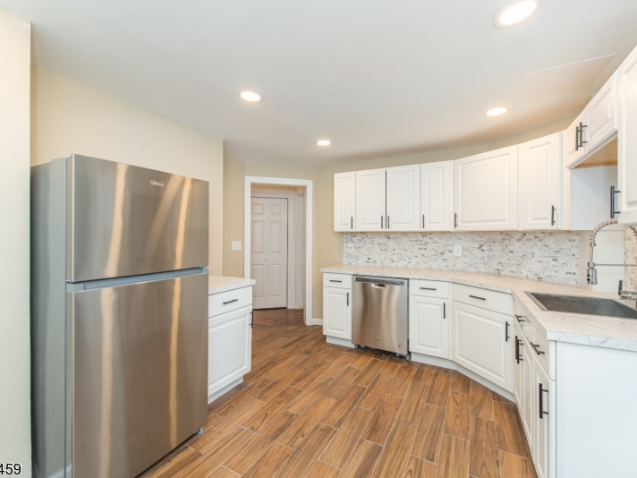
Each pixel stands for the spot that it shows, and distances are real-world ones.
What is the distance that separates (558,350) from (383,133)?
2197mm

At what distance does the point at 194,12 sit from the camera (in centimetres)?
126

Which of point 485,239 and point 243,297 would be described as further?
point 485,239

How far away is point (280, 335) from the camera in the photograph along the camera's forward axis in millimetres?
3737

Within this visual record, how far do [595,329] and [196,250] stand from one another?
2.08 m

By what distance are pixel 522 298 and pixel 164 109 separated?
294 centimetres

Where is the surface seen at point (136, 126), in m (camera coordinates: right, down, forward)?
(-1.38, -0.85, 2.14)

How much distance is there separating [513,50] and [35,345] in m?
2.83

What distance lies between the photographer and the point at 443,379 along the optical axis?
8.36ft

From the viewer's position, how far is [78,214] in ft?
3.98

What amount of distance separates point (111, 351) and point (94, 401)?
0.22 metres

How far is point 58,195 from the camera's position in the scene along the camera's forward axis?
49.3 inches

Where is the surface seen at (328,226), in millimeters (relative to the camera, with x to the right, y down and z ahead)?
(150, -187, 4086)

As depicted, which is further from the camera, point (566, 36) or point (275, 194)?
point (275, 194)

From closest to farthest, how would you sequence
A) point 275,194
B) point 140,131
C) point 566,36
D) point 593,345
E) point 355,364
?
1. point 593,345
2. point 566,36
3. point 140,131
4. point 355,364
5. point 275,194

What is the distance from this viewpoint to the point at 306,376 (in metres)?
2.61

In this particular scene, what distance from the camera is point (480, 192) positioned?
8.89 feet

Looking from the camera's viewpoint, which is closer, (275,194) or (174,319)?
(174,319)

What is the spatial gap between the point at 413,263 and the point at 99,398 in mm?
3107

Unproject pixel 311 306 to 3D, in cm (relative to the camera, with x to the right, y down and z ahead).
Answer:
(-10, 100, 421)

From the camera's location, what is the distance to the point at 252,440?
177cm

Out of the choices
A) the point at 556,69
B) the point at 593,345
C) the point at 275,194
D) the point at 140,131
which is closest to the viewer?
the point at 593,345

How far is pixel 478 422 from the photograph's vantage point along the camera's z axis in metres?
1.95
